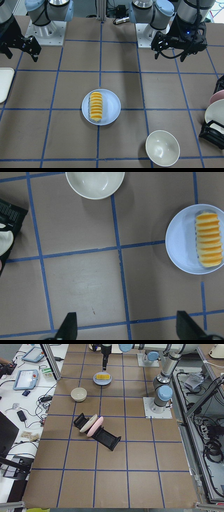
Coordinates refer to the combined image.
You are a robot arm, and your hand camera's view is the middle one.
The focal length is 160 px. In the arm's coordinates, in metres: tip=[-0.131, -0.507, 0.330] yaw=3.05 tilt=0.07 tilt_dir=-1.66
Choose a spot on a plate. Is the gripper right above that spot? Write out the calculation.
Plate: pixel (179, 238)
Going straight down, the gripper lands at: (117, 270)
Error right in the picture ≈ 0.186 m
Error up in the picture ≈ 0.092 m
Picture right, in the arm's axes = (cos(yaw), sin(yaw)) = (cos(3.05), sin(3.05)) = (-0.996, 0.091)
Picture up, in the arm's axes = (-sin(yaw), cos(yaw)) = (-0.091, -0.996)
Move = error right · picture right + error up · picture up = 0.186 · (-0.996, 0.091) + 0.092 · (-0.091, -0.996) = (-0.194, -0.075) m
Target = tip + move = (-0.131, -0.507) + (-0.194, -0.075) = (-0.325, -0.582) m
Length of the move = √((-0.194)² + (-0.075)²) = 0.208 m
Lined up (within 0.02 m)? 0.208 ≥ 0.02, so no
